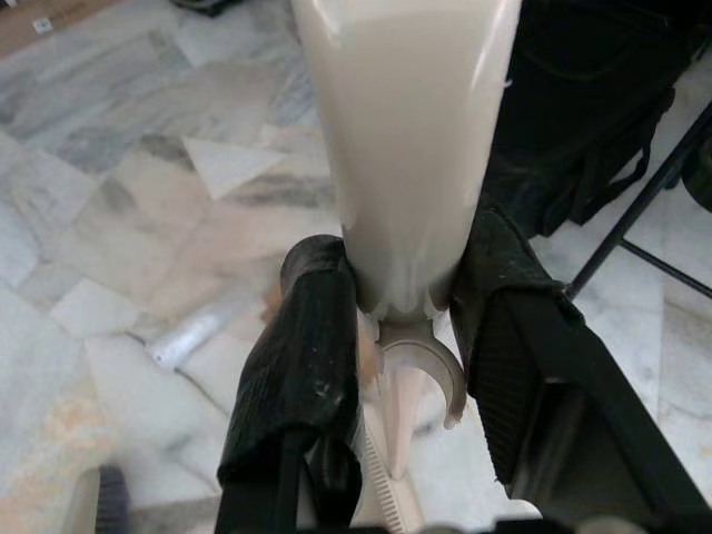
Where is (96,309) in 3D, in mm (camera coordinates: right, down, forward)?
(-543, 98, 933)

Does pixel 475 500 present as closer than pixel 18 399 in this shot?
Yes

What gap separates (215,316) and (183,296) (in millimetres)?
96

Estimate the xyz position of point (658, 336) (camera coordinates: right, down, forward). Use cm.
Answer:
(53.6, 13.2, 80.3)

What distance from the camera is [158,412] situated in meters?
0.811

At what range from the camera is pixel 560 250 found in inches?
35.46

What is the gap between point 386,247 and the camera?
0.071 metres

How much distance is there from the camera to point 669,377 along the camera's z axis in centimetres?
76.6

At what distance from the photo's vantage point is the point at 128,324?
90.8cm

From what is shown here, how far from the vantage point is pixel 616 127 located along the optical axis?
78.5cm

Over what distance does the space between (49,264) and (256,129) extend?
574mm

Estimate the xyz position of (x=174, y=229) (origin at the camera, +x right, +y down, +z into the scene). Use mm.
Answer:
(-415, -74, 1017)

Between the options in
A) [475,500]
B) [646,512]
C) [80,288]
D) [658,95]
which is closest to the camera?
[646,512]

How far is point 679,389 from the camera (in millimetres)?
755

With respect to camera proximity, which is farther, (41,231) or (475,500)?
(41,231)

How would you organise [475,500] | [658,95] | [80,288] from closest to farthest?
[475,500], [658,95], [80,288]

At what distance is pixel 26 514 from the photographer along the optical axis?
75.0 cm

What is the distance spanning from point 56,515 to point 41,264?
0.537 meters

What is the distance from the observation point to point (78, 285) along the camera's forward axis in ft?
3.176

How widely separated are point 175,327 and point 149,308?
0.094m

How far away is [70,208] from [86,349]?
396 millimetres

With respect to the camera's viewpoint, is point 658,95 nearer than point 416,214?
No

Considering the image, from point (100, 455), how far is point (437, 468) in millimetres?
580
